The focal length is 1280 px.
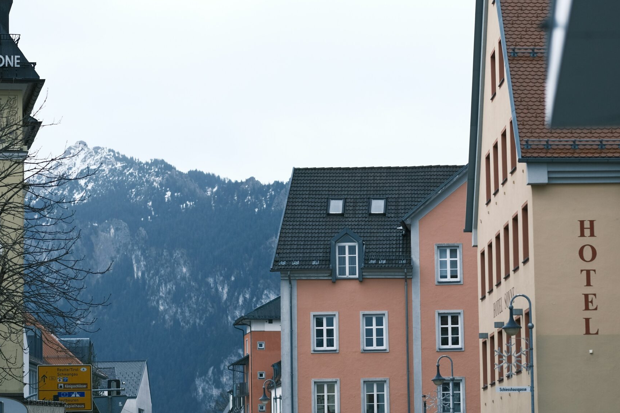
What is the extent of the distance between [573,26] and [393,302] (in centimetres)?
5645

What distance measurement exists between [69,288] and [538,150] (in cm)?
1432

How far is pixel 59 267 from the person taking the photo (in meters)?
35.1

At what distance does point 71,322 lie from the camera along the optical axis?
28.0 metres

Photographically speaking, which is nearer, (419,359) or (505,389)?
(505,389)

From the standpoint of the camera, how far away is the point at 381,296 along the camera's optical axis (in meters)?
60.6

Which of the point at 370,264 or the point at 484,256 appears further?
the point at 370,264

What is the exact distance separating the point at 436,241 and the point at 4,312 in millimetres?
37625

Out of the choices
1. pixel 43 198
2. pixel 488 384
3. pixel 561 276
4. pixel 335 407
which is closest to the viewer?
pixel 43 198

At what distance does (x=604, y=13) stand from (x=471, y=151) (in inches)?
1680

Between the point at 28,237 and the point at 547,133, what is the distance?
50.4 feet

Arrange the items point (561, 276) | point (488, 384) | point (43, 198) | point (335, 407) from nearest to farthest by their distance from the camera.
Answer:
point (43, 198), point (561, 276), point (488, 384), point (335, 407)

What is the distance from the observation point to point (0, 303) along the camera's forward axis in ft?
81.7

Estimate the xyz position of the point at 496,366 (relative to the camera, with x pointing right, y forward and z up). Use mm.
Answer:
(6096, 41632, -5240)

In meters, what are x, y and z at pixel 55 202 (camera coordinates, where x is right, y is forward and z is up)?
(-5.33, 27.05, 0.09)

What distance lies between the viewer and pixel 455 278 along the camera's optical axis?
6091cm

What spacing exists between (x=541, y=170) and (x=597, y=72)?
1220 inches

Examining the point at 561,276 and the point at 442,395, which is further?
the point at 442,395

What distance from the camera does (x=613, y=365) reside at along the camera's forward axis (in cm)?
3511

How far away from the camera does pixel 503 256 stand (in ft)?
136

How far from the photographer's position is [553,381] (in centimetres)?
3499

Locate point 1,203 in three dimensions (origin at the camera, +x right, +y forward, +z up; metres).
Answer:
(-6.50, 27.32, 0.07)

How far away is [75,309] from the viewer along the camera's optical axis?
89.4ft
